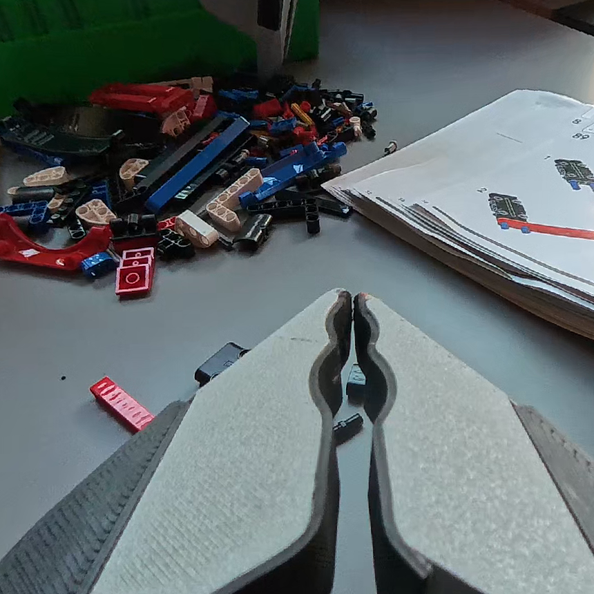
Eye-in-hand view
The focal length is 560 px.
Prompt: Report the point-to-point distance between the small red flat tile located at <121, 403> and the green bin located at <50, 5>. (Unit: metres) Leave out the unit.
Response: 0.319

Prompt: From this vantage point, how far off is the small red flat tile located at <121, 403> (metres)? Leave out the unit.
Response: 0.227

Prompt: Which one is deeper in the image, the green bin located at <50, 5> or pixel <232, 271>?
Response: green bin located at <50, 5>

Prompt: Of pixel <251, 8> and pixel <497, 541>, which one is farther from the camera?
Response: pixel <251, 8>

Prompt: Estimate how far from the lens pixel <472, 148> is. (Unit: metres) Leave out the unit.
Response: 0.354

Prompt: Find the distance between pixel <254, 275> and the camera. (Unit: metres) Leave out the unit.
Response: 0.289

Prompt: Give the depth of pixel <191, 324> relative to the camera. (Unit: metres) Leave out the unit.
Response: 0.266

